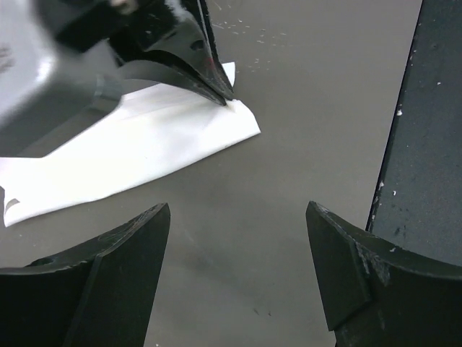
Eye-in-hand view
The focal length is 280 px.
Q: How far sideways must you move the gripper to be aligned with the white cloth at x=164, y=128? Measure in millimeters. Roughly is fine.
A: Left: 59 mm.
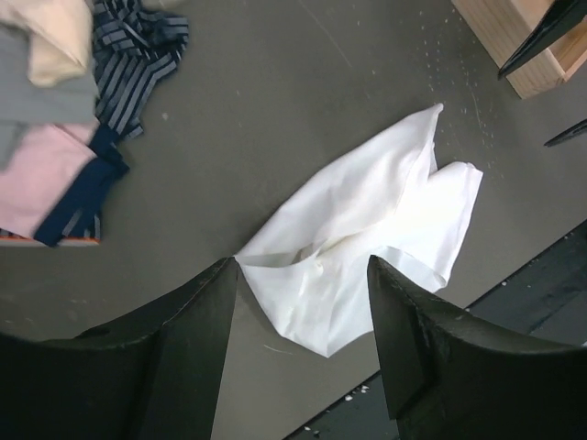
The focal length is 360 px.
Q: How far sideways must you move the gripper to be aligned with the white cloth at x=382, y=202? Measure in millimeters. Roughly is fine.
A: Right: 75 mm.
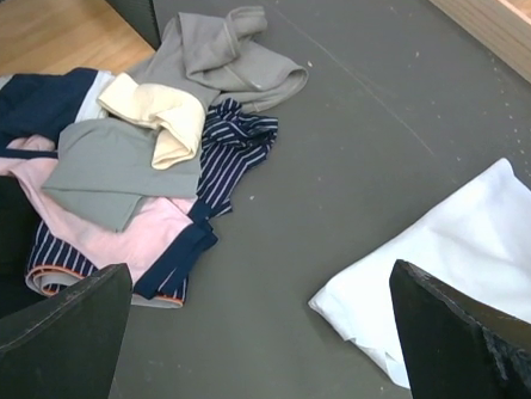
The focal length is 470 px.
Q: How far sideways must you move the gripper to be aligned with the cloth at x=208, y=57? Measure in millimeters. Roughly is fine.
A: Left: 45 mm.
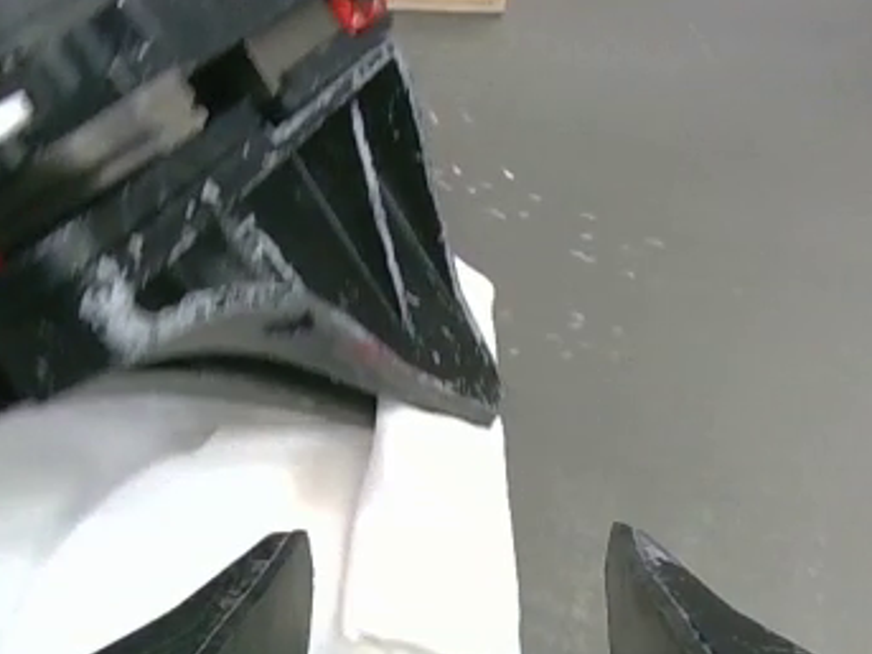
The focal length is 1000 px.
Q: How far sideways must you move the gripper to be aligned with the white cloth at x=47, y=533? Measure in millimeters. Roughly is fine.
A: Left: 89 mm.
